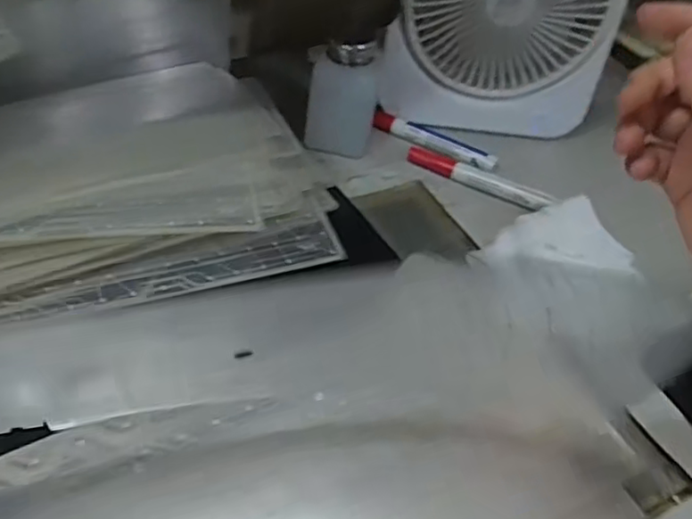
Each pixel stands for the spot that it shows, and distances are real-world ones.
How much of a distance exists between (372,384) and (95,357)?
15.2 centimetres

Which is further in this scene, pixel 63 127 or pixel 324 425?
pixel 63 127

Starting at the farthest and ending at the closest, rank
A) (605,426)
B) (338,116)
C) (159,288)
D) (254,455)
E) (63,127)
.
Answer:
(338,116)
(63,127)
(159,288)
(605,426)
(254,455)

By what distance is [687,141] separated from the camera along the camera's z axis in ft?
1.10

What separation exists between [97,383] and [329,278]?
0.552ft

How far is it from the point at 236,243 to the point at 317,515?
20.5cm

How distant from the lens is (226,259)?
0.44 metres

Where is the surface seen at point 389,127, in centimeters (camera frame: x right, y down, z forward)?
(3.9, -12.2, 60.1)

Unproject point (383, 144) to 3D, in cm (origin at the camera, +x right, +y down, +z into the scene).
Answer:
(3.4, -10.5, 59.9)

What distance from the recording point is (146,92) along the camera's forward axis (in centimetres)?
50.8

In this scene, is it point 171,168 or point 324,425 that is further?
point 171,168

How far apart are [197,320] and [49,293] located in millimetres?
101

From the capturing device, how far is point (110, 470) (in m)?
0.31

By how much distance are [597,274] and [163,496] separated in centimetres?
35.8

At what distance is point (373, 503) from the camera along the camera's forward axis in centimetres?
31.5

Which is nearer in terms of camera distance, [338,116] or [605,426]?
[605,426]

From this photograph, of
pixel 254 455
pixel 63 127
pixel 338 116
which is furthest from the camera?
pixel 338 116

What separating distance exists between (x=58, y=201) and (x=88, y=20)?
177 millimetres

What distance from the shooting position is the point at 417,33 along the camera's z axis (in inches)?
22.41

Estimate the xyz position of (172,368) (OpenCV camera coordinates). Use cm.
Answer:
(-9.4, 5.9, 35.0)

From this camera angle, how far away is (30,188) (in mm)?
405

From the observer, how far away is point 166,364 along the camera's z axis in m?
0.35

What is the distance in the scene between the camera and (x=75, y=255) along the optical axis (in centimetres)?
40.7
